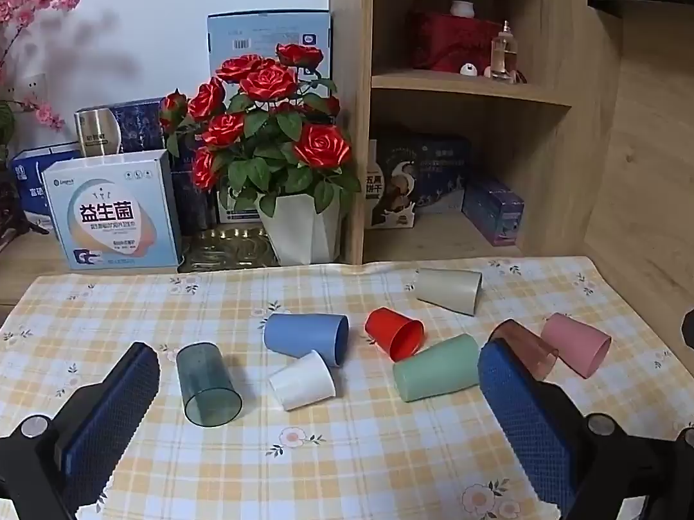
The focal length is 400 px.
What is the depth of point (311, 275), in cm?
71.9
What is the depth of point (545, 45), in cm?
66.4
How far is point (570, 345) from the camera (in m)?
0.480
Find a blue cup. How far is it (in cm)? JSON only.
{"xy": [292, 334], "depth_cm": 51.5}
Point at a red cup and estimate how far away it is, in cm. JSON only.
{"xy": [399, 334], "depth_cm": 54.9}
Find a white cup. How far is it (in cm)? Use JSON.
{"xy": [302, 384], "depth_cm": 44.4}
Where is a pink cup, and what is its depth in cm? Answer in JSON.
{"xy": [581, 346], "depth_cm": 46.3}
